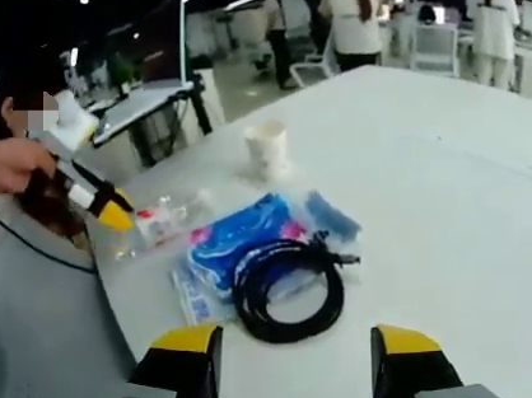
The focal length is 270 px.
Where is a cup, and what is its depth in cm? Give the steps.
Location: (267, 143)
Opposite edges: (249, 154), (287, 146)
Size in pixels = √((287 - 249)² + (154 - 146)²) = 39 px
Real size ≈ 5.9 cm
Distance = focal length × real size / size in pixels = 270 × 5.9 / 39 = 40.8 cm
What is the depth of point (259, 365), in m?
0.208
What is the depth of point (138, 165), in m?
1.646
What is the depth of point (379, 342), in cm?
9.3
